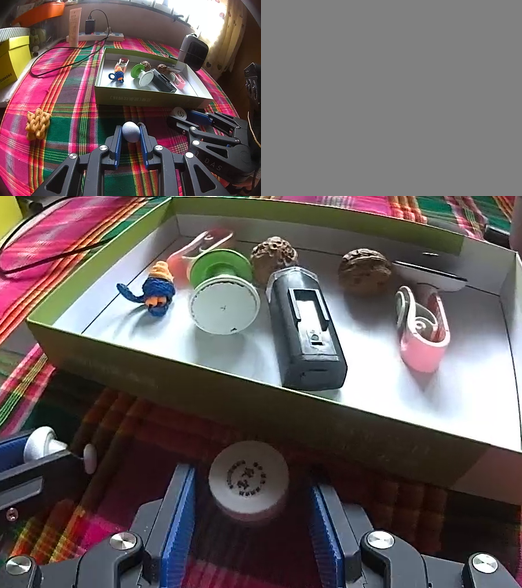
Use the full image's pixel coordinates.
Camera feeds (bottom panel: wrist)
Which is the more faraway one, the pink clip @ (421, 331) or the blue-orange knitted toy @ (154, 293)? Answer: blue-orange knitted toy
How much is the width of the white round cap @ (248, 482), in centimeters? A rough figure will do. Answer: 3
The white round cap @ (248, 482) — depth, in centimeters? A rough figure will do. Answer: 11
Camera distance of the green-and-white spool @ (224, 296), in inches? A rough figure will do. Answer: 6
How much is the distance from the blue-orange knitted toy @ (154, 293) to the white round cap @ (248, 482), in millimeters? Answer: 123
